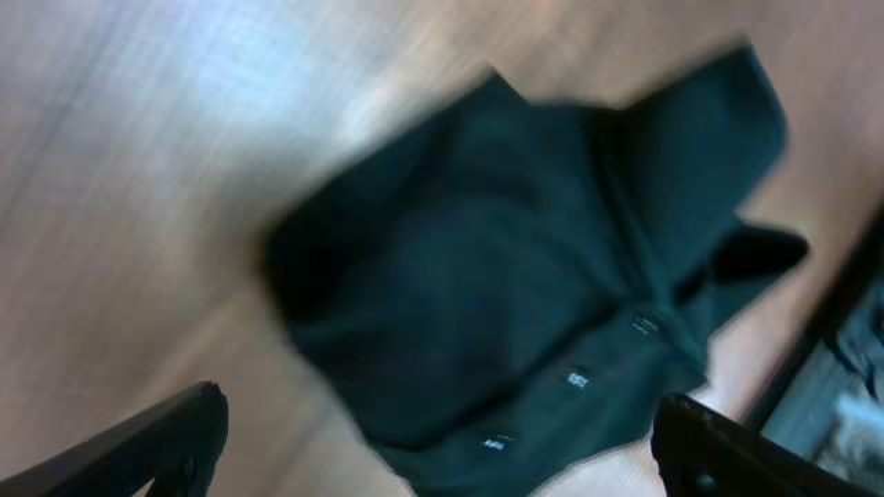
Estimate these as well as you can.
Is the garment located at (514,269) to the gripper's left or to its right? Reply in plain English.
I'd say right.
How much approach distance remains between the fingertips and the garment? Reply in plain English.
94 mm or so.
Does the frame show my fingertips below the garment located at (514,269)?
Yes.
